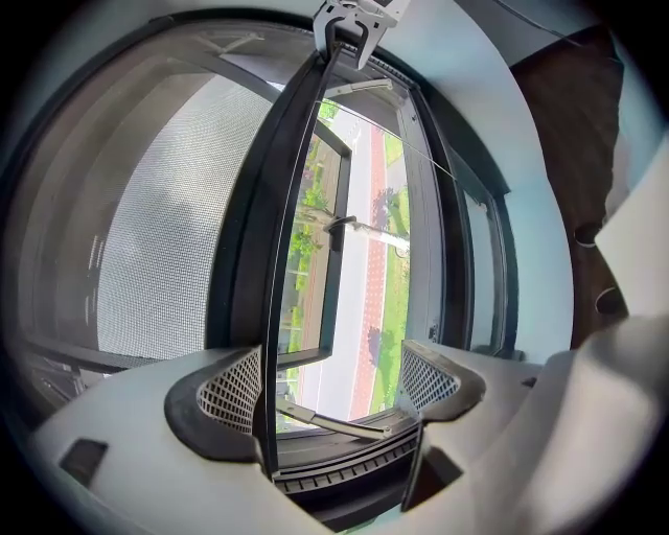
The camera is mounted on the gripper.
Tell me how far into the scene the point at (220, 243) sits, measured from the camera. Tell me briefly. 9.8 cm.
Tell me how far into the scene the outward-opened sash at pixel (332, 241) sits, measured from the camera. Tell me briefly. 51.5 cm.
Tell me how far into the scene the point at (420, 270) sits, measured from the camera. Tell me briefly. 26.9 cm.
Tell me how far into the scene the bar at pixel (281, 208) sits, measured from the camera. Tell me briefly. 11.3 cm.
Tell me how far into the scene the point at (333, 327) sits, measured from the camera. Tell me briefly. 46.5 cm.
